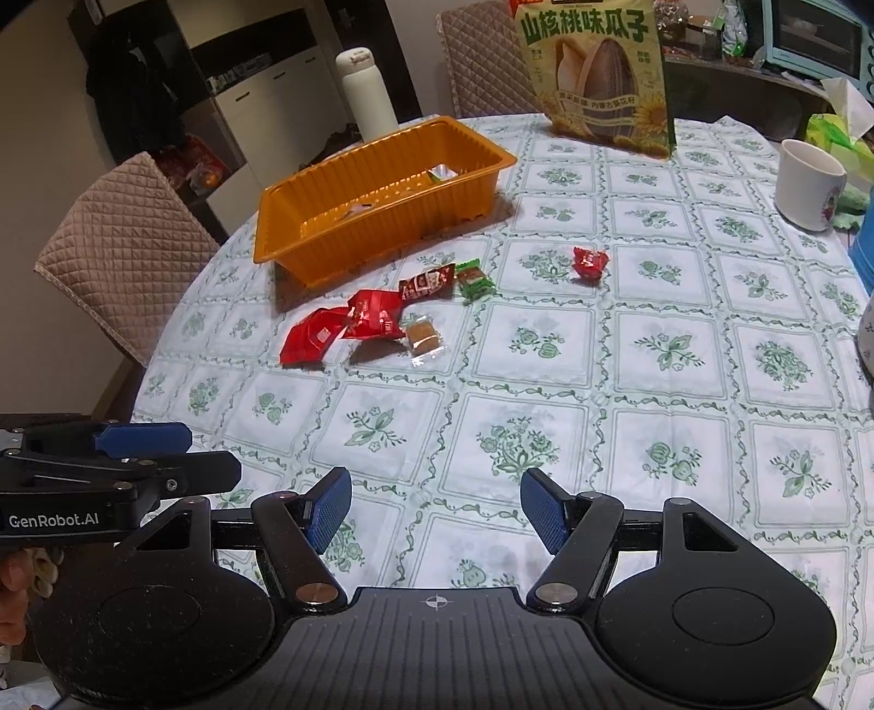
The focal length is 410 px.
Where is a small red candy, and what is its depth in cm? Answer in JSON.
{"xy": [307, 341], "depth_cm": 32.5}
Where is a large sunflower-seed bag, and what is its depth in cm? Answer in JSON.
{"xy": [593, 58], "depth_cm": 35.3}
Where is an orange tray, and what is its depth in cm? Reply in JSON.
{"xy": [320, 203], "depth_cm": 49.5}
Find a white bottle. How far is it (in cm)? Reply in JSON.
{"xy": [368, 99], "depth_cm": 55.3}
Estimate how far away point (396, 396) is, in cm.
29.7
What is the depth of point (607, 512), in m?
0.083
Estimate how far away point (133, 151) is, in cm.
149.3
